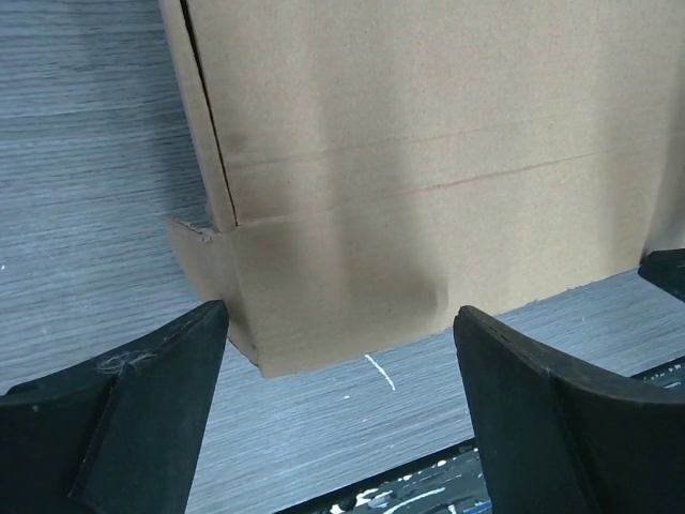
Which way should I jog the tool to line it up with the plain brown cardboard paper box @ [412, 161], left or right? -> Right
Compute the depth of the plain brown cardboard paper box in camera coordinates. (Unit: cm) -> Approx. 13.5 centimetres
